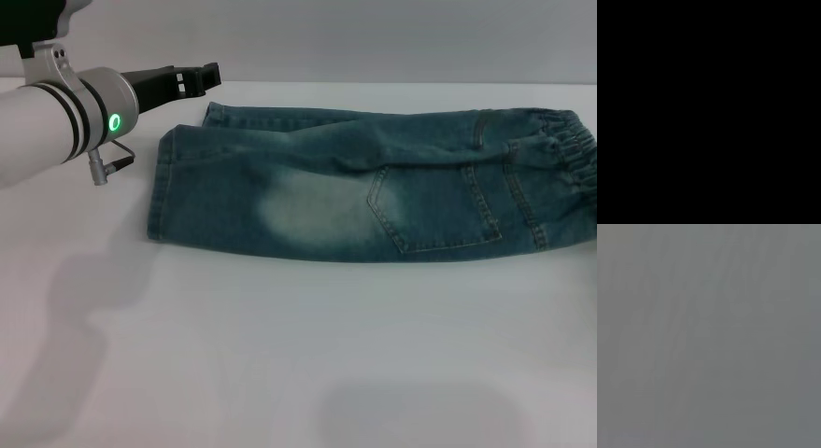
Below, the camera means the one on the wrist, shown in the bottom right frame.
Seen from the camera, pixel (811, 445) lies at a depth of thirty-four centimetres.
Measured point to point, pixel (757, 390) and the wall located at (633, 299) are eight centimetres apart.
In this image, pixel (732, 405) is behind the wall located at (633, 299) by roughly five centimetres.
